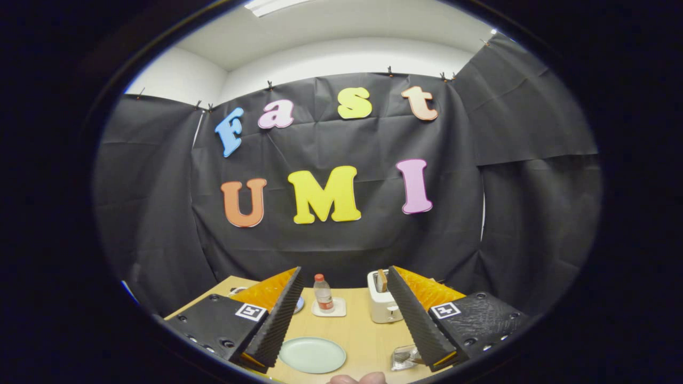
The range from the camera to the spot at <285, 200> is 862 millimeters.
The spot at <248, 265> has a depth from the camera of 840 millimeters.
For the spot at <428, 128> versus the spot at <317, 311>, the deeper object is the spot at <428, 128>.
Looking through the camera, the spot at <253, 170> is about 869 millimeters away.
